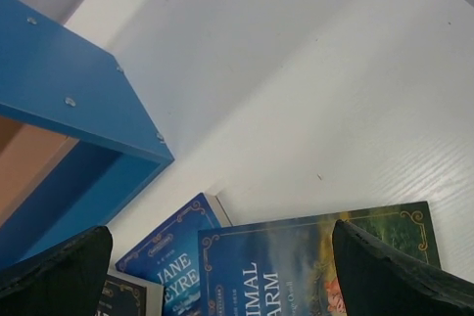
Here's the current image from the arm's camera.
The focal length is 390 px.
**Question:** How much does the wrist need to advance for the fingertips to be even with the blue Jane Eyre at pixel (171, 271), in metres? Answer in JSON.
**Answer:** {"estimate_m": 0.102}

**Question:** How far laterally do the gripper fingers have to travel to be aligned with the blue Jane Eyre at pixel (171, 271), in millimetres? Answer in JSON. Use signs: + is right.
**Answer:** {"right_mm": -57}

